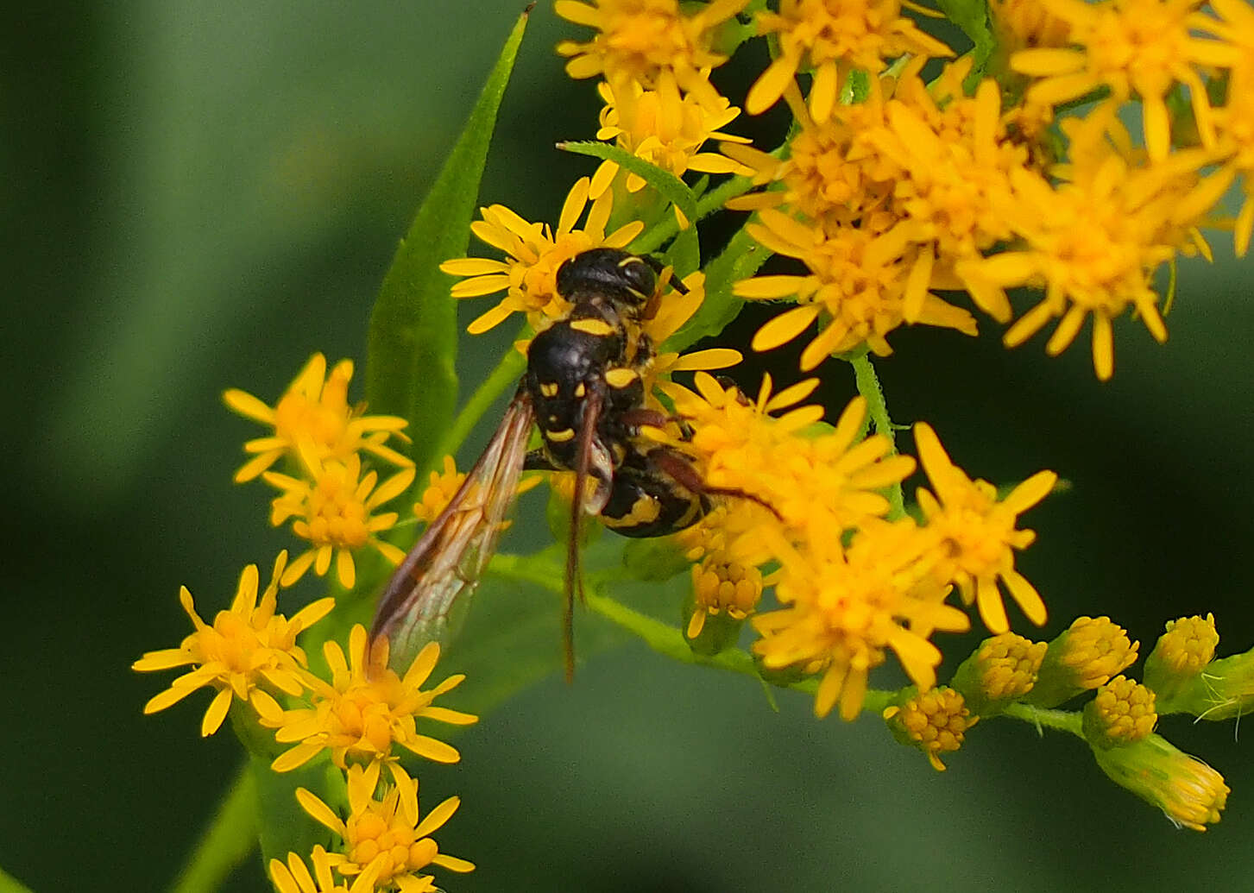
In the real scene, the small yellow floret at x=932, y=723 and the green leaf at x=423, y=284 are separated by 2.1cm, point to point.
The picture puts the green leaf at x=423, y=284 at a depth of 6.9cm.
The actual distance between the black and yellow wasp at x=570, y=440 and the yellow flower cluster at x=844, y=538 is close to 0.9cm.
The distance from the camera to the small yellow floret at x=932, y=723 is 6.5cm.
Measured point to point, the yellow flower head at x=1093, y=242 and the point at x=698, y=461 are 1.4cm apart.
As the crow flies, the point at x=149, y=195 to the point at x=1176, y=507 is 4.1cm.
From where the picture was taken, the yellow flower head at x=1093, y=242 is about 5.7cm away.
